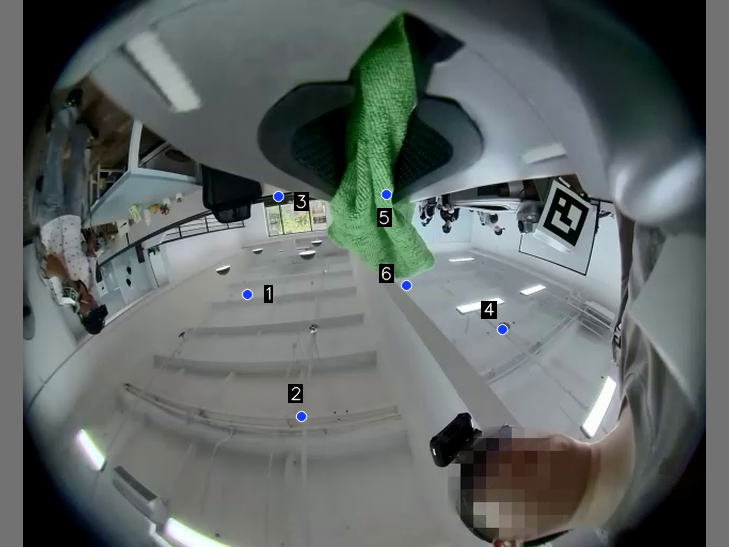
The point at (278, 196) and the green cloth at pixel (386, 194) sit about 152 centimetres from each other.
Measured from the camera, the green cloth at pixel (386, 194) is 7 centimetres away.
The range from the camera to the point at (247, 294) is 525 centimetres.
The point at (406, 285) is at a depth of 544 centimetres.
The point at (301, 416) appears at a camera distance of 163 centimetres.
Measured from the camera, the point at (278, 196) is 119 centimetres away.
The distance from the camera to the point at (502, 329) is 214 centimetres.
